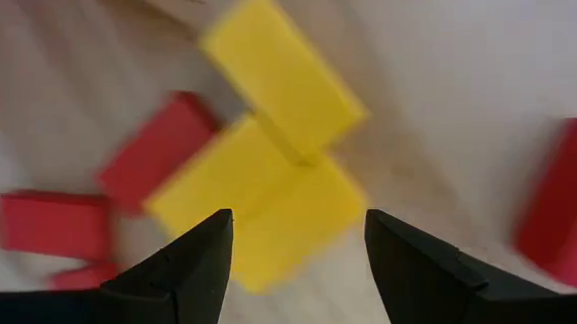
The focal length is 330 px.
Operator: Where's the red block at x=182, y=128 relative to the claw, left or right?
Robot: left
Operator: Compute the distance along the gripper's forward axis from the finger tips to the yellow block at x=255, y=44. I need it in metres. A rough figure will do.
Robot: roughly 0.03 metres
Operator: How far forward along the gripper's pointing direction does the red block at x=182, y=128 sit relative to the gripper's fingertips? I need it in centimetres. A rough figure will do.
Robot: roughly 5 centimetres
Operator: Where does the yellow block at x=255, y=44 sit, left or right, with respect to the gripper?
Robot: left
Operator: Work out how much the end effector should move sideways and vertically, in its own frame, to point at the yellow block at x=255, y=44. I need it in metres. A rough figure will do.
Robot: left: 0.02 metres, then up: 0.06 metres
